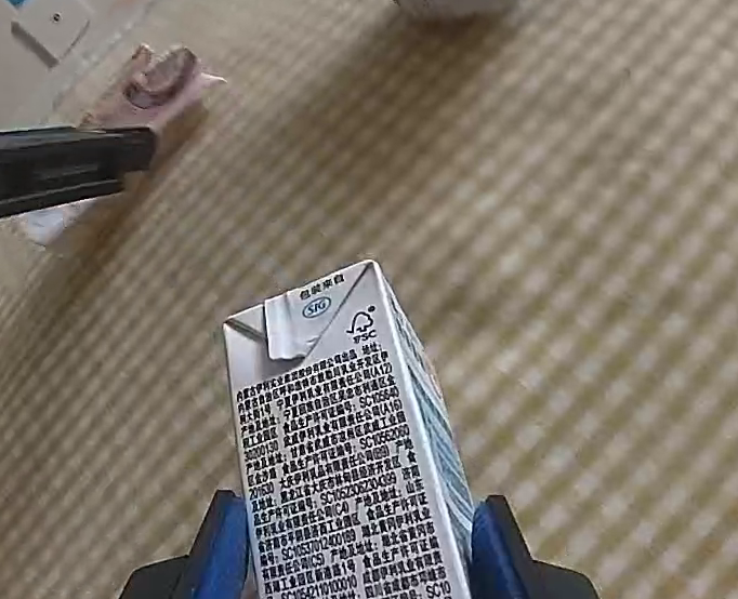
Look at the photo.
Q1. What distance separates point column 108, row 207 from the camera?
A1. Approximately 292 millimetres.

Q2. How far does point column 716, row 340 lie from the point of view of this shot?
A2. Approximately 160 millimetres.

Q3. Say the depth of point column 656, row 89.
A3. Approximately 200 millimetres.

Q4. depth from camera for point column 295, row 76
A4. Approximately 276 millimetres.

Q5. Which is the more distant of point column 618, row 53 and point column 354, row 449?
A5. Point column 618, row 53.

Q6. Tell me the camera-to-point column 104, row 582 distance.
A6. Approximately 207 millimetres.

